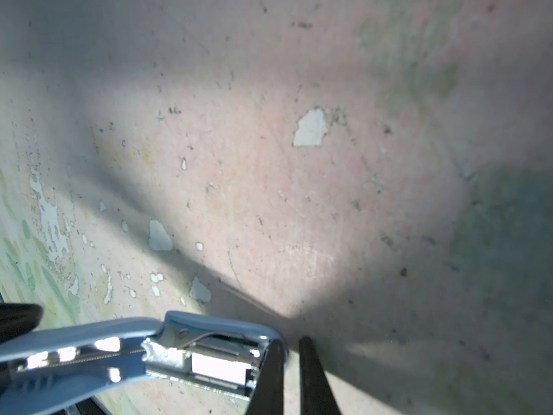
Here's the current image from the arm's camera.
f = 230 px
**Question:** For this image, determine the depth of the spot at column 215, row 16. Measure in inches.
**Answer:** 3.1

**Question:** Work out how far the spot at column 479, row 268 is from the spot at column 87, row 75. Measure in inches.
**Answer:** 7.0

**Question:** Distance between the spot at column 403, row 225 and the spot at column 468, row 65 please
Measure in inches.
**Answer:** 1.5

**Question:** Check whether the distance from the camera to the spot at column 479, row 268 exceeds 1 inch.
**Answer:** Yes.

